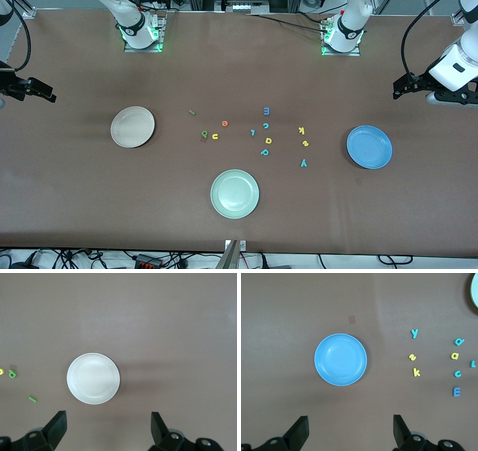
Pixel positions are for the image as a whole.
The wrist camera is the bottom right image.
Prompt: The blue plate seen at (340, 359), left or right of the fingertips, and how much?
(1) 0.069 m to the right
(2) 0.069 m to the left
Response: 2

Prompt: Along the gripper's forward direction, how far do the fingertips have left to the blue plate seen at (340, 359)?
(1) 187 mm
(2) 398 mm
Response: 2

